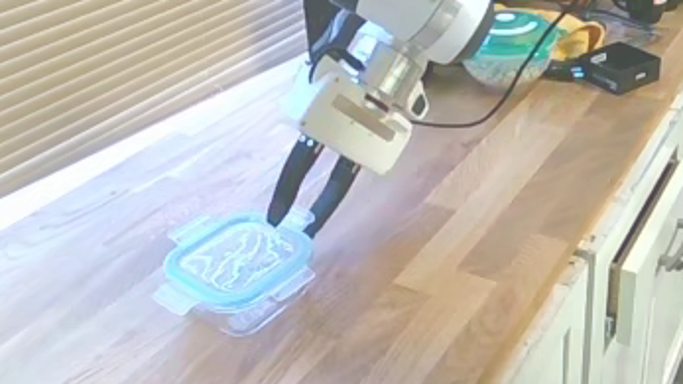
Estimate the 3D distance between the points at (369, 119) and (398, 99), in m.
0.04
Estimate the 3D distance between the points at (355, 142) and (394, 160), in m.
0.09
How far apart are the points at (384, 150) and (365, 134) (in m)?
0.05
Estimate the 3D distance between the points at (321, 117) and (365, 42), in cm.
9.9
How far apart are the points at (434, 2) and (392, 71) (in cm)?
11.5
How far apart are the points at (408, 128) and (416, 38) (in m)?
0.18
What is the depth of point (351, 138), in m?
0.84
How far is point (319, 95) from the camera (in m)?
0.77
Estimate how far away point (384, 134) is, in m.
0.89
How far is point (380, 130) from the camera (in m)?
0.88
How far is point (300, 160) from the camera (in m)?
0.81
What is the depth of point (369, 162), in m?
0.88
